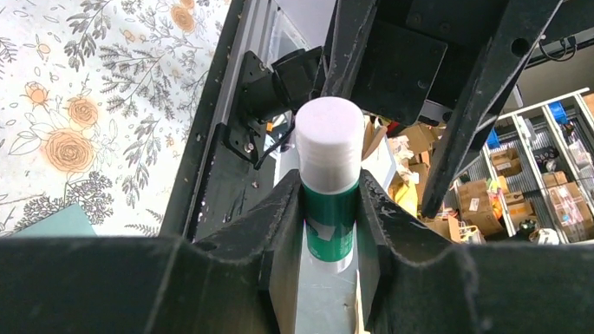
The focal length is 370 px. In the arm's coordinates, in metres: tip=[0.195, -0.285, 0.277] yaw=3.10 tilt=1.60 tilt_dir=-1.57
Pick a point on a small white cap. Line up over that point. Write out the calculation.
Small white cap: at (330, 127)
Spot straight below the gripper: (4, 297)
Gap right in the image ~ -0.038 m (measured parallel to the ground, though from here the point appears right of the landing spot)
Gap up in the image ~ -0.017 m (measured parallel to the ground, though from here the point appears above the landing spot)
Image right, in the arm's axes = (cos(yaw), sin(yaw)) = (cos(3.10), sin(3.10)) = (-0.999, 0.042)
Image up, in the arm's axes = (-sin(yaw), cos(yaw)) = (-0.042, -0.999)
Move = gap right * image right + gap up * image up = -0.038 * (-0.999, 0.042) + (-0.017) * (-0.042, -0.999) = (0.039, 0.015) m
Target = tip + move = (0.195, -0.285) + (0.039, 0.015) = (0.234, -0.270) m
Length of the move = sqrt(0.039**2 + 0.015**2) = 0.042 m
Lined up already (within 0.02 m)? 0.042 >= 0.02, so no
